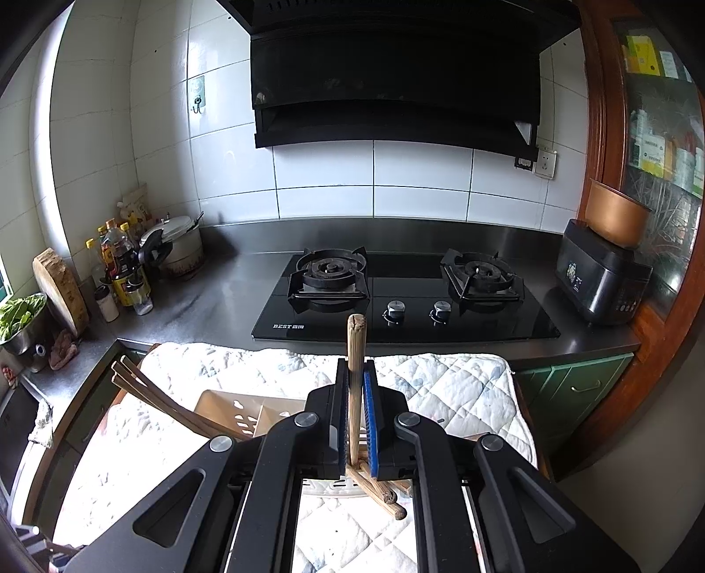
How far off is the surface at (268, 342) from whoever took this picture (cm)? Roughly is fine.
Around 56 cm.

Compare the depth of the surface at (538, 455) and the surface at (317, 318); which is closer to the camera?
Going with the surface at (538, 455).

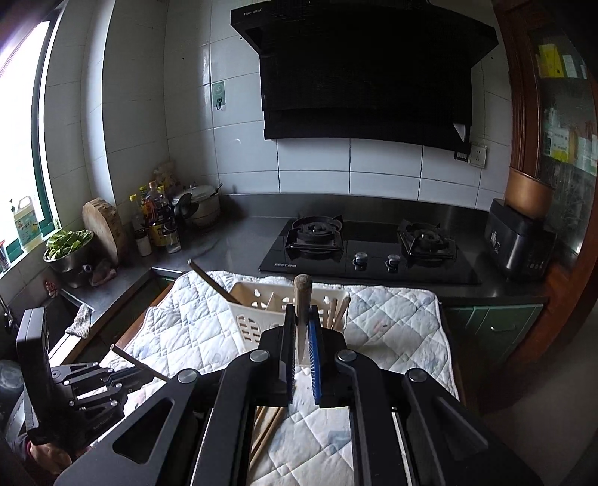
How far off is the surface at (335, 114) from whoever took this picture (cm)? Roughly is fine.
Around 80 cm.

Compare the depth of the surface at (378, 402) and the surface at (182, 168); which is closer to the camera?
Going with the surface at (378, 402).

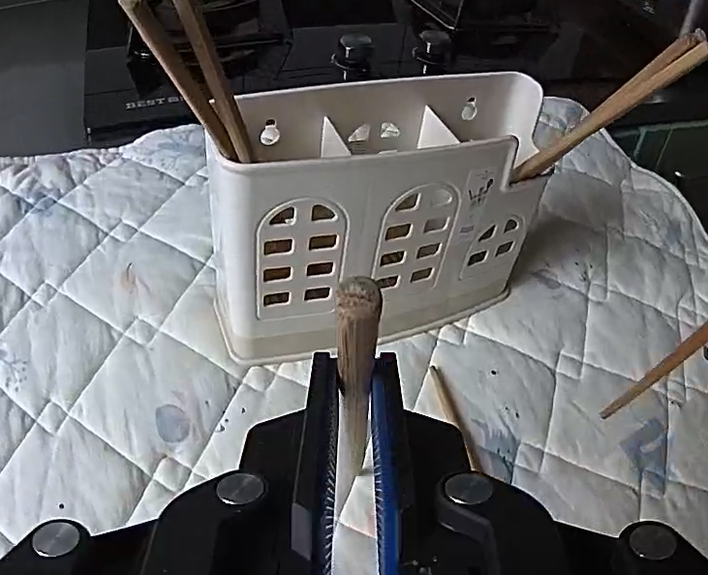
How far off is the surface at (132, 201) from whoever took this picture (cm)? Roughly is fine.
Around 44 cm.

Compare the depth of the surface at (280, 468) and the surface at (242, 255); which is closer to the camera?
Going with the surface at (280, 468).

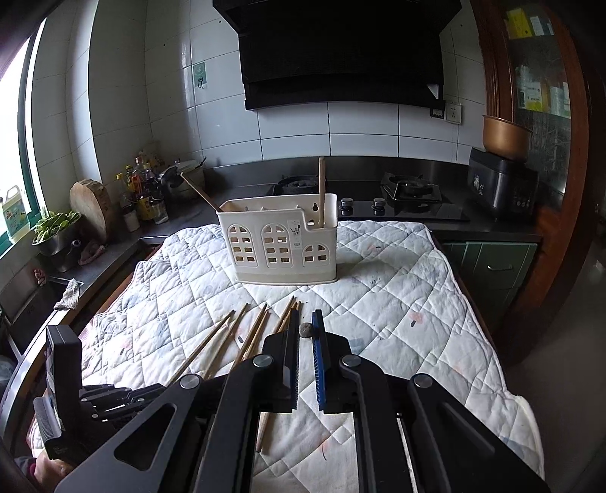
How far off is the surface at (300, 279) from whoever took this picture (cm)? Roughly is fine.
Around 41 cm.

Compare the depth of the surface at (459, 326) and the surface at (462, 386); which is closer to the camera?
Going with the surface at (462, 386).

